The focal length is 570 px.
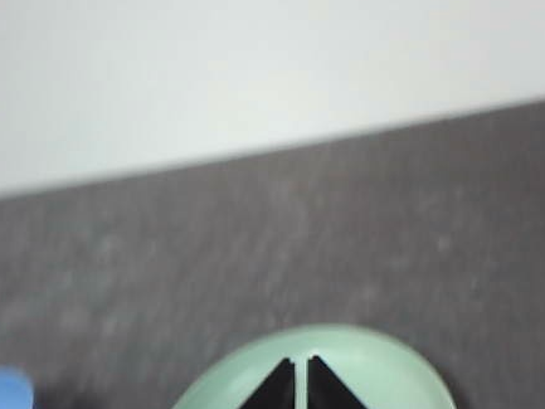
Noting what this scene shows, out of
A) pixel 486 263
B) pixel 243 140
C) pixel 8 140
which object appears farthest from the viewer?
pixel 8 140

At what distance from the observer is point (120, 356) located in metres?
0.512

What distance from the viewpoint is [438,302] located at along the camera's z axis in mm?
448

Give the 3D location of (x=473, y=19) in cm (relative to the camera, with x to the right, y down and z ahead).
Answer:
(23.7, -21.7, 67.5)

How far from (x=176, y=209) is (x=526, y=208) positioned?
420mm

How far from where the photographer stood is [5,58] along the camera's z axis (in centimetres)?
85.1

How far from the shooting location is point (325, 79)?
29.67 inches

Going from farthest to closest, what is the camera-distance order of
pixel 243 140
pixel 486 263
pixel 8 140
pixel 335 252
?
pixel 8 140 > pixel 243 140 > pixel 335 252 > pixel 486 263

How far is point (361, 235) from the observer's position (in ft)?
1.842

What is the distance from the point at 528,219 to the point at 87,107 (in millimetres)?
636

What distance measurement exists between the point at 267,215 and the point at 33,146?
466 mm

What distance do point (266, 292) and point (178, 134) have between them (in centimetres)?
39.2

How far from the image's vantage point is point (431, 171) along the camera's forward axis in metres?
0.629

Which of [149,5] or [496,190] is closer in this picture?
[496,190]

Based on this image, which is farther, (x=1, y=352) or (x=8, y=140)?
(x=8, y=140)

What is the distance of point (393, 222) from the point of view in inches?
22.32

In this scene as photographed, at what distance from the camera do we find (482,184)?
0.575 metres

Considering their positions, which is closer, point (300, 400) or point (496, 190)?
point (300, 400)

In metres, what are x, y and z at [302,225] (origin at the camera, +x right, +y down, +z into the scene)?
(0.033, 0.023, 0.612)

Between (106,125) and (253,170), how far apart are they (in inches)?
9.93

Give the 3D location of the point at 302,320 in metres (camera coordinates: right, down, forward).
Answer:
(0.026, 0.100, 0.481)

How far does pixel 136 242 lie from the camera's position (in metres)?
0.694

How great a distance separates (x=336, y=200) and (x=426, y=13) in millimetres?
253
